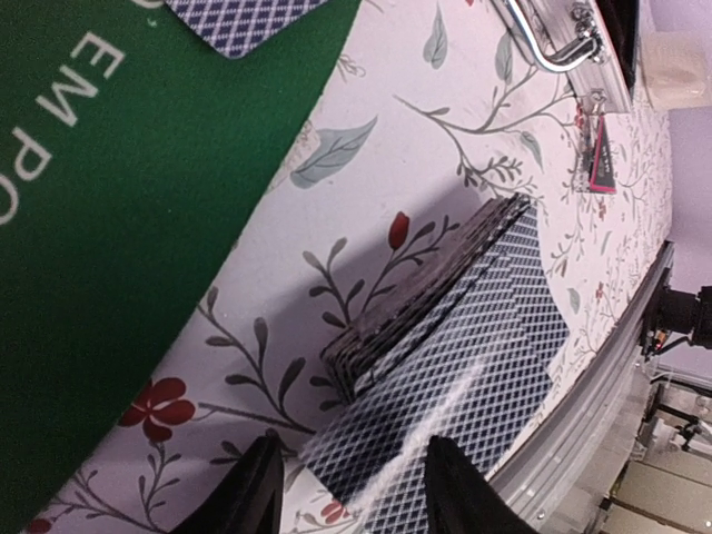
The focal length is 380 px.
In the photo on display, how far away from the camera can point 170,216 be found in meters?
0.071

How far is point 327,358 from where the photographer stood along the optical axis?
0.301 feet

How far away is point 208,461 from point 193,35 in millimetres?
102

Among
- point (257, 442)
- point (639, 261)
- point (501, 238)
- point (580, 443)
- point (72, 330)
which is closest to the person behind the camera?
point (72, 330)

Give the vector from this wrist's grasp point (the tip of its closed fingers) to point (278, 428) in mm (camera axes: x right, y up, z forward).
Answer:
(-21, 6, 2)

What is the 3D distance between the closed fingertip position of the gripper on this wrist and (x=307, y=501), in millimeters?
31

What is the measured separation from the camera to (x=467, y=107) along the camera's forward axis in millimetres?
125

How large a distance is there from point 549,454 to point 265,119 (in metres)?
0.292

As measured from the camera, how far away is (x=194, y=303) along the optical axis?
7.7cm

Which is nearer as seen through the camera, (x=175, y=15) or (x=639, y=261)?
(x=175, y=15)

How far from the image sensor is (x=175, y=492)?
7.9cm

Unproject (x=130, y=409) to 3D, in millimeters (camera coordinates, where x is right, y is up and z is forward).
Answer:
(-50, -34, 72)

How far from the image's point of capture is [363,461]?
87mm

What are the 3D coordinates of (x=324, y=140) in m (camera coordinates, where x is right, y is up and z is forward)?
(-0.007, 0.031, 0.093)

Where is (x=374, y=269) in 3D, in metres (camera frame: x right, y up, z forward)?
(0.006, -0.002, 0.108)

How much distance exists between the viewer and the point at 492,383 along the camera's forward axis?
10.8cm

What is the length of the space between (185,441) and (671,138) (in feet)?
2.472

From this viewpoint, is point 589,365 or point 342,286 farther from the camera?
point 589,365

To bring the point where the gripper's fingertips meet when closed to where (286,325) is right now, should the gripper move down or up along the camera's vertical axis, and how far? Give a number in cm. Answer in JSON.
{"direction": "up", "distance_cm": 3.6}

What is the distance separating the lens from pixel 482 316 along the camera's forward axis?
0.341 feet

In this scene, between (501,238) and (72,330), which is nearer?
(72,330)

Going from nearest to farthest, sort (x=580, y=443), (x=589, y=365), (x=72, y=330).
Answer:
(x=72, y=330)
(x=589, y=365)
(x=580, y=443)

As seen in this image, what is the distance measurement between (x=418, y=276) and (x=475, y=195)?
1.86 inches

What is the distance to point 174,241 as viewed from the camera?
0.072 m

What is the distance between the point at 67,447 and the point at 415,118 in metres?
0.129

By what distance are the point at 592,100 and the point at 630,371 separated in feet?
1.234

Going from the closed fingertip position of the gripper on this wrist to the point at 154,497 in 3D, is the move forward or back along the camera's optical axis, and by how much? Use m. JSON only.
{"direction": "back", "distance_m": 0.018}
